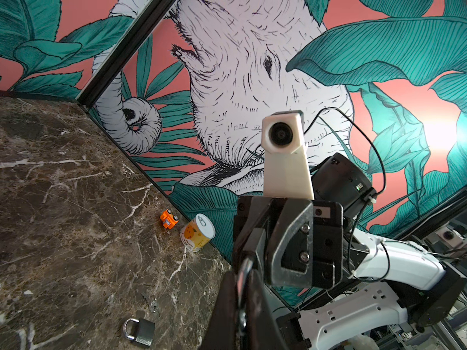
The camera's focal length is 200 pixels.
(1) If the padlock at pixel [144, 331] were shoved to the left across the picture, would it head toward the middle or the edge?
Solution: the edge
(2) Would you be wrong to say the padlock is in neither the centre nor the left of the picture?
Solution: yes
